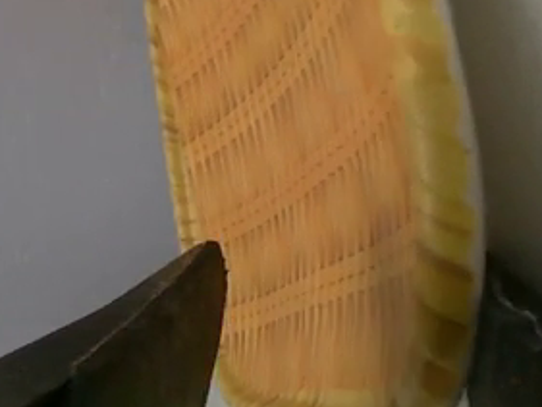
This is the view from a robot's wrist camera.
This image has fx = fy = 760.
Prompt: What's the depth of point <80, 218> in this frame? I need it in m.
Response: 0.430 meters

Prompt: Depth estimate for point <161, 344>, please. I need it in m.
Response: 0.112 meters

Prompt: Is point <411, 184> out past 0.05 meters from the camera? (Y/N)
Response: Y

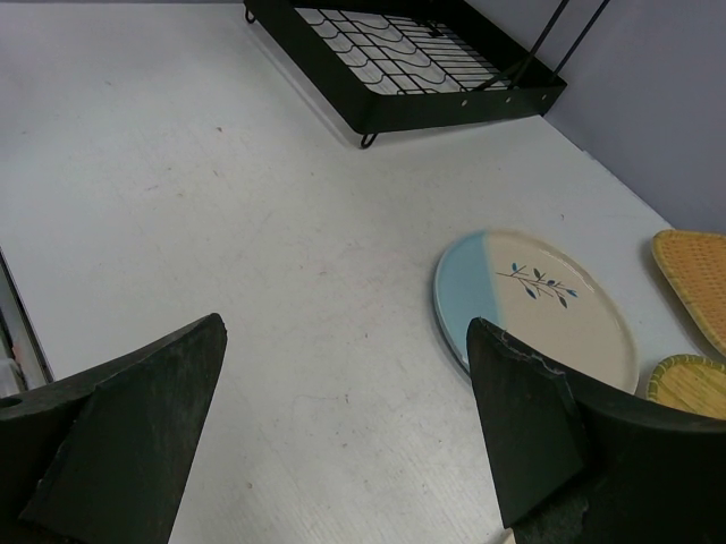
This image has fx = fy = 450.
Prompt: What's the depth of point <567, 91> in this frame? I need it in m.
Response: 0.687 meters

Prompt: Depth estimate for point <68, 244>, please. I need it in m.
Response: 0.328 meters

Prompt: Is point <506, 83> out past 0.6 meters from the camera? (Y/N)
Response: Y

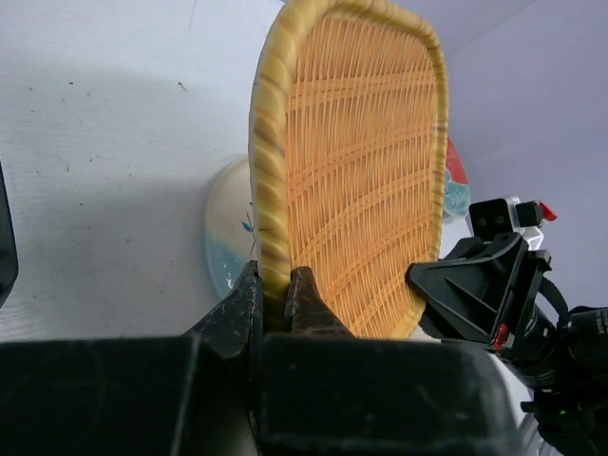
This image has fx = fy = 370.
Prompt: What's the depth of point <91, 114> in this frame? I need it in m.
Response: 0.279 meters

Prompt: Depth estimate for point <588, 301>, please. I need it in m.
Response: 0.669 meters

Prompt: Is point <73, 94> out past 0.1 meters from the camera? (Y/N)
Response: Y

